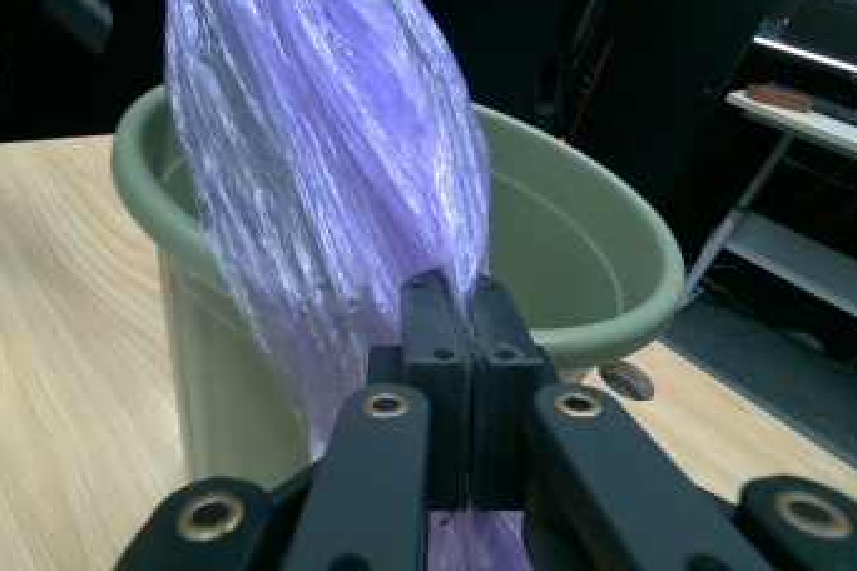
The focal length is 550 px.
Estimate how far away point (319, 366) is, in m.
0.12
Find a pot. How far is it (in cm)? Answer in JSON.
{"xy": [575, 259], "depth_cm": 27.3}
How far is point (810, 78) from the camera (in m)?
1.52
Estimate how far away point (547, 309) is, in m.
0.28
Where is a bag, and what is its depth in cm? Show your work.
Position in the image: (329, 161)
Endpoints: (203, 229), (480, 133)
Apparent size = √((480 - 203)² + (229 - 133)²) = 293 px
Physical size ≈ 7.3 cm
Depth = focal length · physical size / apparent size = 550 · 7.3 / 293 = 13.7 cm
